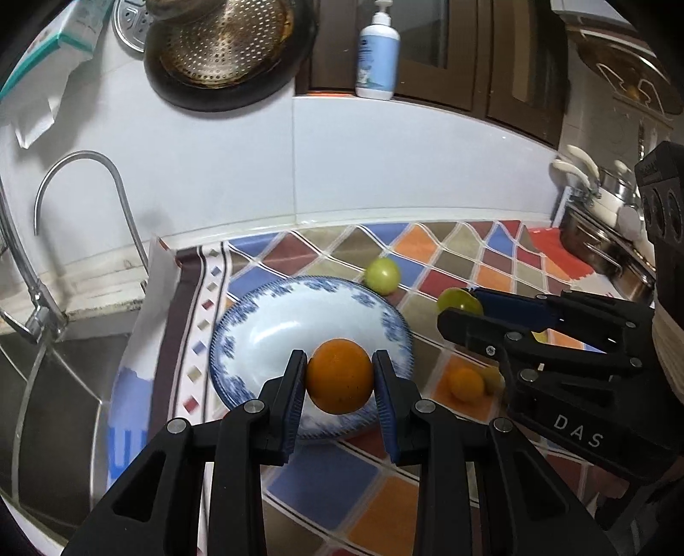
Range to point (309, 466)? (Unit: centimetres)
18
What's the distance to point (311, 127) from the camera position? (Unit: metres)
0.32
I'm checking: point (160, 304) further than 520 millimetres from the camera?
no
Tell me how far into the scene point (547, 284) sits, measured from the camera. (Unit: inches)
15
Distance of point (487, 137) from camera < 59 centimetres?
yes
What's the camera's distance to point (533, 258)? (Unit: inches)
18
